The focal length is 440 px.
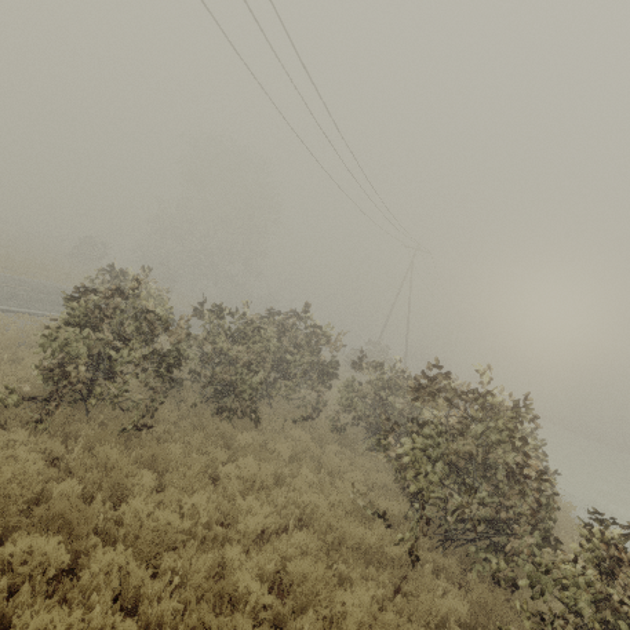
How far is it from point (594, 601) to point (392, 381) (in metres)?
8.36

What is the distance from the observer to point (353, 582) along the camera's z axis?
22.9 feet

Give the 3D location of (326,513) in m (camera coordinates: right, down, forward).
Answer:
(0.25, 3.64, 8.31)

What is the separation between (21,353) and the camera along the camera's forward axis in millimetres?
12017

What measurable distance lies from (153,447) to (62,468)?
1.38m

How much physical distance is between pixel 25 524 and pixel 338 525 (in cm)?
461

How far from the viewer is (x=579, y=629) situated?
5.72 meters

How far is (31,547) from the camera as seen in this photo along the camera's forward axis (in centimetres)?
544

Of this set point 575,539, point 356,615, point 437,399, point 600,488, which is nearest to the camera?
point 356,615

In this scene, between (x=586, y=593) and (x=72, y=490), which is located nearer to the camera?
(x=586, y=593)

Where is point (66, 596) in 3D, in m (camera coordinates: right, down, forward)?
(-2.73, 3.13, 5.33)

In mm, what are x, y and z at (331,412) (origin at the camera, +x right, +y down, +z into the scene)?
(732, 3798, 17375)

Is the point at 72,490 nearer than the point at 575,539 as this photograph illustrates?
Yes

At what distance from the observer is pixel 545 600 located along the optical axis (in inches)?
216

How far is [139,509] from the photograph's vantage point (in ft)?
21.4

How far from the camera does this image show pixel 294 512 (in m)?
8.60

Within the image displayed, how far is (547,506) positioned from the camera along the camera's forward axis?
7768mm

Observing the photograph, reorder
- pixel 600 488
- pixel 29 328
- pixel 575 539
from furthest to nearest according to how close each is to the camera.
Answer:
pixel 600 488, pixel 29 328, pixel 575 539

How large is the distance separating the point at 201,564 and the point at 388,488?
22.7 feet

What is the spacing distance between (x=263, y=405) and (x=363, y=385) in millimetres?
3250

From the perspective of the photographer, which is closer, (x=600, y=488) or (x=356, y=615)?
(x=356, y=615)

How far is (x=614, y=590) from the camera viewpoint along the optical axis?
17.7 ft
